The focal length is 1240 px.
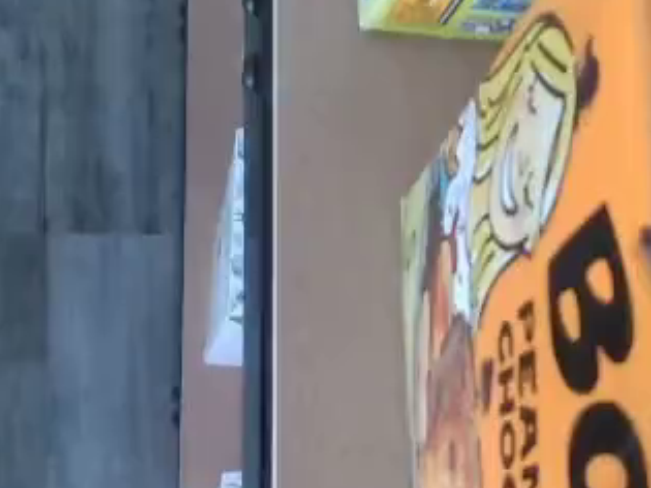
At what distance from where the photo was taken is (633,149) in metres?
0.136

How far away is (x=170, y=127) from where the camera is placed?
103.5cm

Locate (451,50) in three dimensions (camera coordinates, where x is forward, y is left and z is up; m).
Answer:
(0.294, -0.030, 0.046)

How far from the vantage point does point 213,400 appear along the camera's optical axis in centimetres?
89.3

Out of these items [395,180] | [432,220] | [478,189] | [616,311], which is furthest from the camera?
[395,180]

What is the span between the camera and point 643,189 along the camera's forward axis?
0.133 meters

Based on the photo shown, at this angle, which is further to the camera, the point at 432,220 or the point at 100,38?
the point at 100,38

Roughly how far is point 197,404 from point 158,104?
272 mm

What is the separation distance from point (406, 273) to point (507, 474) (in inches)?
3.90

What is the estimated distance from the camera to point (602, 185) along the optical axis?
0.144m

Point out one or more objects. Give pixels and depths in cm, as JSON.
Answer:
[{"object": "shelf board", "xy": [331, 220], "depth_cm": 28.2}]

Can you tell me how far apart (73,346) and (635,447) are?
88.1 cm

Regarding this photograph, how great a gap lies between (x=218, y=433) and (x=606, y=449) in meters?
0.763

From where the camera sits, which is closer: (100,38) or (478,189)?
(478,189)

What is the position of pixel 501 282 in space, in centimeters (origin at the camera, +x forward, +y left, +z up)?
(18.6, -2.6, -0.6)

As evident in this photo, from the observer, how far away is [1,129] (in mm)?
1020

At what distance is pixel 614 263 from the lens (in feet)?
0.458

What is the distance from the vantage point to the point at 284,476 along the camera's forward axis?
268mm
